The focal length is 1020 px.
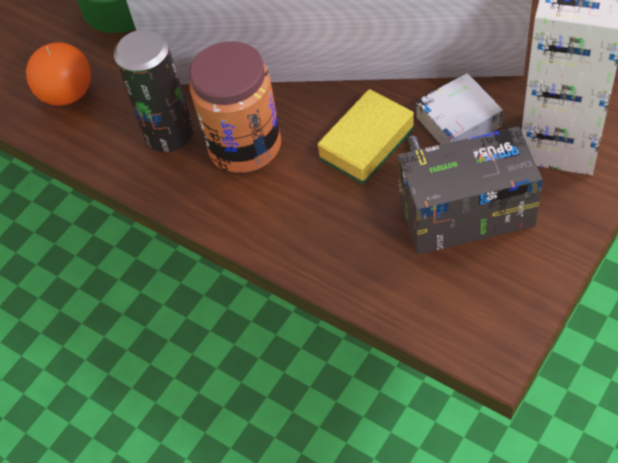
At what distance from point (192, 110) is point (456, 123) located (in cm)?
28.5

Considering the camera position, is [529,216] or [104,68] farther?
[104,68]

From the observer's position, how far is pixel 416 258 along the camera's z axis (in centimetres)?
97.1

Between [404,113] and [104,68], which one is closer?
[404,113]

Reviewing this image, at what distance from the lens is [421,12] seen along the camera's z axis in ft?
3.32

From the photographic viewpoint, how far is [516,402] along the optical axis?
34.77 inches

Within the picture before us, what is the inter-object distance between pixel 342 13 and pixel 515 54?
18.7cm

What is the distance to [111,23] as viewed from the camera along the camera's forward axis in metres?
1.17

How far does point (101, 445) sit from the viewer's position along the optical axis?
159.6 cm

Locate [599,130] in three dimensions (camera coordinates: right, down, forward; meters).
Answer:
(0.269, -0.094, 0.945)

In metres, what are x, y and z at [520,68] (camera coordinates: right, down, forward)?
(0.223, -0.172, 1.072)

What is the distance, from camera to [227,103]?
3.128 feet

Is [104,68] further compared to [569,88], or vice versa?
[104,68]

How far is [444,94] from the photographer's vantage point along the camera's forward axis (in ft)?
3.42

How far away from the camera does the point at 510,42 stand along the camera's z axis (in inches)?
41.03

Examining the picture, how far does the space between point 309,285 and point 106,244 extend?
0.91 m

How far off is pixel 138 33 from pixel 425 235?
337 mm
